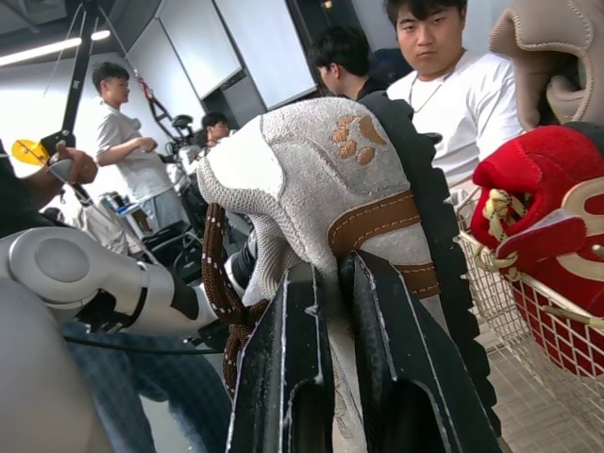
- How much greater is the camera distance to the point at (138, 266) than to the point at (522, 276), in mm?
= 132
- What's the depth of the point at (556, 401) in this frame, in mm?
= 300
- I want to know how far the point at (570, 339) is from the camera. In mm, please.
= 208
- I want to know how far the point at (540, 288) is from the camera. In mm, please.
= 209
- distance from camera to the point at (595, 108), in mm?
= 208
- I'd like the distance from the camera to the point at (382, 343). In mm, please.
= 64
